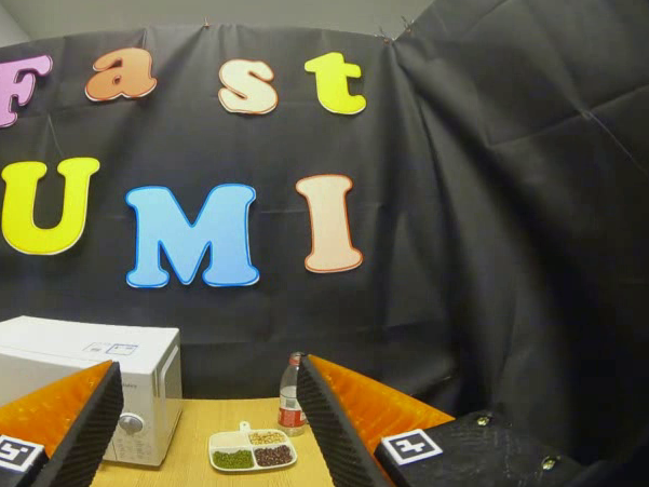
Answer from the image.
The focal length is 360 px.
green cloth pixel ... no green cloth visible
the surface at (x=431, y=201) vs the microwave farther ... the surface at (x=431, y=201)
